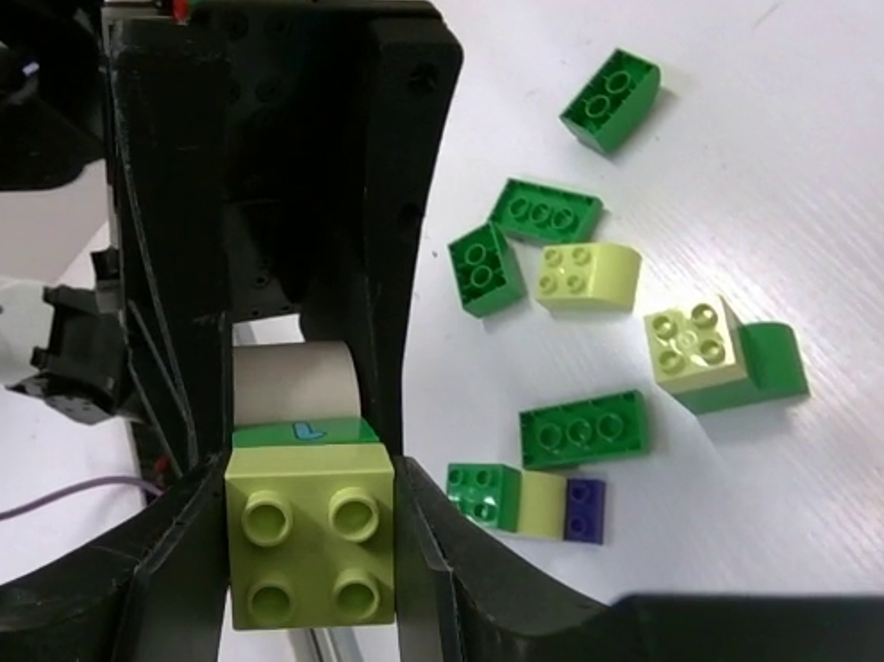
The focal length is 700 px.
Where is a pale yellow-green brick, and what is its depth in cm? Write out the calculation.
Position in the image: (692, 339)
Opposite edges: (687, 306), (704, 388)
Apparent size = √((704 - 687)² + (388 - 306)²) = 84 px
Actual size ≈ 3.5 cm
Depth = focal length × actual size / apparent size = 700 × 3.5 / 84 = 29.2 cm
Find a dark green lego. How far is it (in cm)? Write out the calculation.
Position in the image: (613, 104)
Opposite edges: (592, 80), (640, 123)
Apparent size = √((640 - 592)² + (123 - 80)²) = 64 px
Actual size ≈ 3.7 cm
Depth = focal length × actual size / apparent size = 700 × 3.7 / 64 = 40.5 cm
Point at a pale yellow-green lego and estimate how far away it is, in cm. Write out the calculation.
Position in the image: (593, 277)
Opposite edges: (540, 276), (638, 276)
Apparent size = 638 - 540 = 98 px
Actual size ≈ 5.0 cm
Depth = focal length × actual size / apparent size = 700 × 5.0 / 98 = 35.7 cm
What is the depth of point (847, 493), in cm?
28.3
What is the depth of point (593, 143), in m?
0.39
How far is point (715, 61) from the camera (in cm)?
37.2
